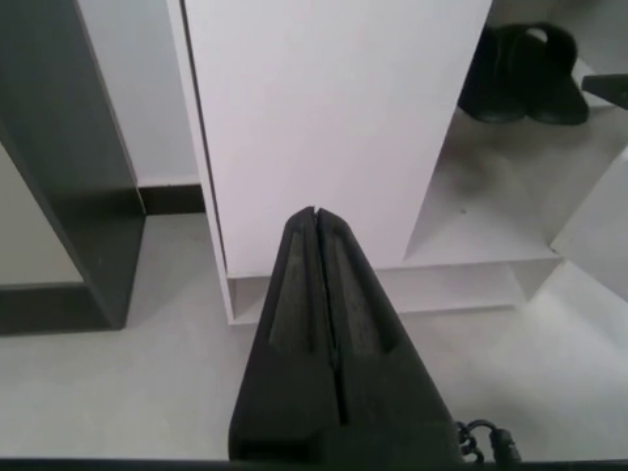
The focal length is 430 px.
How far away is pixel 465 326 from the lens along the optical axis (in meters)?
0.521

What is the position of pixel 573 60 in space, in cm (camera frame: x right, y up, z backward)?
(21.7, 14.7, -37.8)

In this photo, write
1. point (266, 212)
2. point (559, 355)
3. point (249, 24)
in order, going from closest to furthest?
point (249, 24) < point (266, 212) < point (559, 355)

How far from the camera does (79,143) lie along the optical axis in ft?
1.269

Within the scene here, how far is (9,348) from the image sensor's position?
450 millimetres

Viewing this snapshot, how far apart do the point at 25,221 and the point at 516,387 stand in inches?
20.07

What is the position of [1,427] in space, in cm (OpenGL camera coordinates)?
(-31.4, -19.3, -40.3)

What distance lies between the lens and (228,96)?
27.4 cm

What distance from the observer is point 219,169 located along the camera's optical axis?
12.51 inches

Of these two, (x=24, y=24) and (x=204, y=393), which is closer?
(x=24, y=24)

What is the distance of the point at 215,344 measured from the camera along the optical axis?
475 mm

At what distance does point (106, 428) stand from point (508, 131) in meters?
0.568

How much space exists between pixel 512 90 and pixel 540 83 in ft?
0.103

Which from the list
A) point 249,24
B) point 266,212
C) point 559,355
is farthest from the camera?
point 559,355

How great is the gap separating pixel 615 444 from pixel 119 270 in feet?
1.811

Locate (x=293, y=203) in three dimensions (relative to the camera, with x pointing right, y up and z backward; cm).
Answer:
(-1.8, 2.6, -35.6)

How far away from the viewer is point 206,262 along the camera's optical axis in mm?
544

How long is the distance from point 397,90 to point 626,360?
43.8cm

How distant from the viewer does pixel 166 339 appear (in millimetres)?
473

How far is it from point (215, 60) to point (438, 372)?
0.396 metres

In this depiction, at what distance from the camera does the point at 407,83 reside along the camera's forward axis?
28.8 centimetres

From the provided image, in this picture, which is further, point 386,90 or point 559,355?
point 559,355

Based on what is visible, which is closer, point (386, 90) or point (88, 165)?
point (386, 90)
